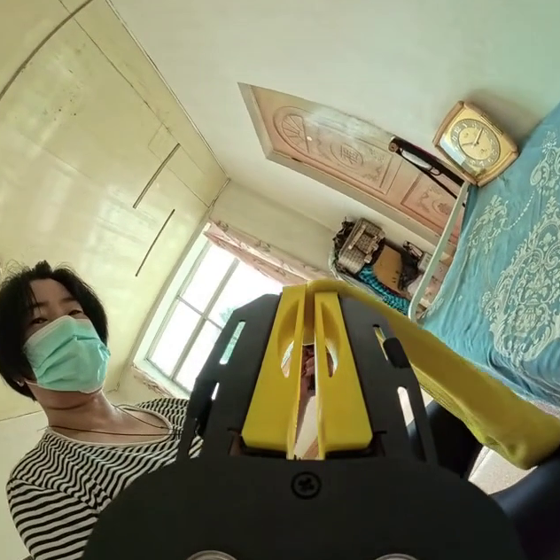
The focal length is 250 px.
Q: What's the camera's distance to point (x=361, y=141)? Measure in feet.
A: approx. 5.0 ft
Q: Is point (x=196, y=229) farther from the camera than point (x=103, y=294), or is it the other way around?
A: point (x=196, y=229)
Q: Check: point (x=185, y=270) nearer than 30 ft to camera? Answer yes or no.
A: yes
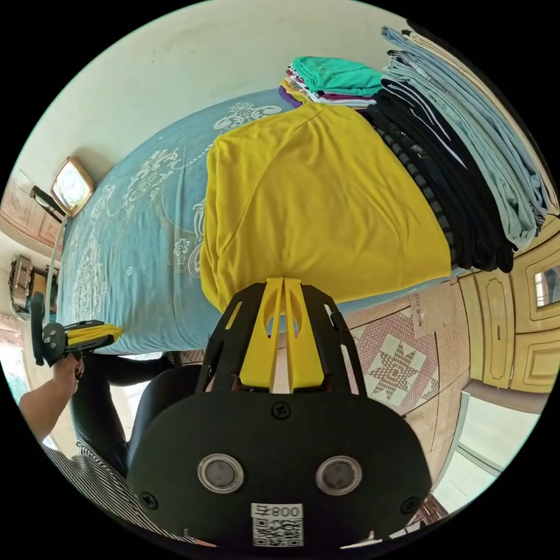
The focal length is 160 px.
Q: What's the camera's distance to point (x=335, y=229)? Measure in feet.
A: approx. 0.6 ft
Q: Is point (x=339, y=207) farther from the camera than point (x=189, y=182), or is it the other way around?
A: point (x=189, y=182)
Q: Check: point (x=382, y=383) nearer than 1 ft to camera? Answer yes or no.
A: no
